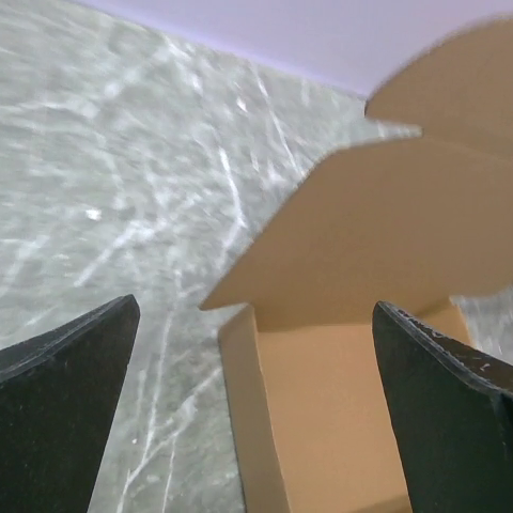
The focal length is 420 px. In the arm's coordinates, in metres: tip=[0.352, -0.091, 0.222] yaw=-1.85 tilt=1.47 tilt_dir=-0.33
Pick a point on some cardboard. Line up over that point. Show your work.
Cardboard: pixel (413, 223)
Spot straight below the gripper: (123, 418)
Error right in the image ≈ 0.127 m
Error up in the image ≈ 0.105 m
Image right, in the arm's axes = (cos(yaw), sin(yaw)) = (cos(-1.85), sin(-1.85)) = (-0.276, -0.961)
Image up, in the arm's axes = (-sin(yaw), cos(yaw)) = (0.961, -0.276)
Move = error right * image right + error up * image up = 0.127 * (-0.276, -0.961) + 0.105 * (0.961, -0.276) = (0.066, -0.151) m
Goal = tip + move = (0.352, -0.091) + (0.066, -0.151) = (0.418, -0.242) m
Distance to move = sqrt(0.066^2 + (-0.151)^2) = 0.165 m
Already lined up (within 0.02 m)? 0.165 >= 0.02, so no
